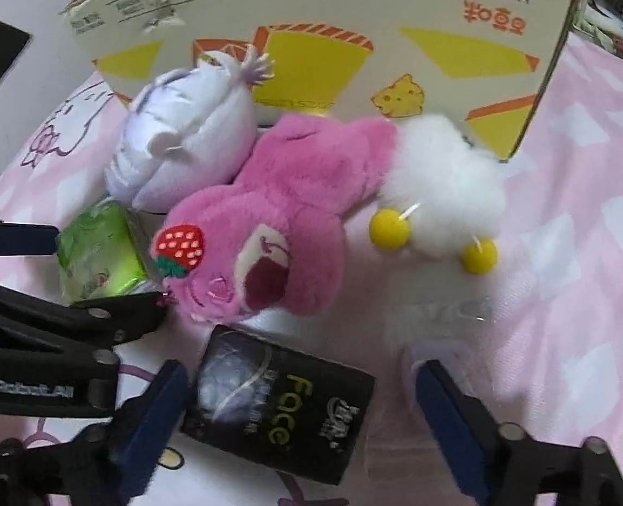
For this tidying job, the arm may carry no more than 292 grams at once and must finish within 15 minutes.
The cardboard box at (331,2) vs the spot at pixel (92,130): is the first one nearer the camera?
yes
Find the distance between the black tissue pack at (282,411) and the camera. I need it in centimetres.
around 10.5 cm
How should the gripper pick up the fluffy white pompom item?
Gently, with a light squeeze
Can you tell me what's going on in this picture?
Dark robot grippers reach over a pink patterned cloth holding soft plush items, small packages and a large printed box.
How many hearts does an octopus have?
Three
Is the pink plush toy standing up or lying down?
The pink plush toy is lying down on the cloth.
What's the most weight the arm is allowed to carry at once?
292 grams
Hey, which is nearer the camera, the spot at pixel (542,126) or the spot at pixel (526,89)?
the spot at pixel (526,89)
